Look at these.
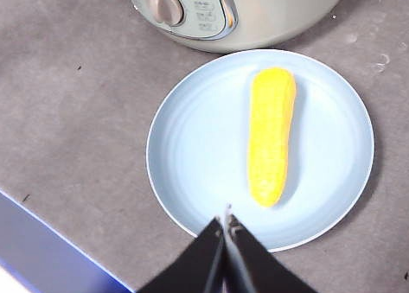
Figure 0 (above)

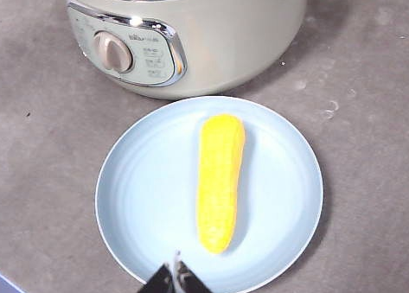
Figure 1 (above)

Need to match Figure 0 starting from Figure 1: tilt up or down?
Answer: down
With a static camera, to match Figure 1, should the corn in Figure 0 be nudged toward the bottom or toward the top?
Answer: toward the bottom
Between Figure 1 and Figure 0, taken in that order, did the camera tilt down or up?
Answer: down
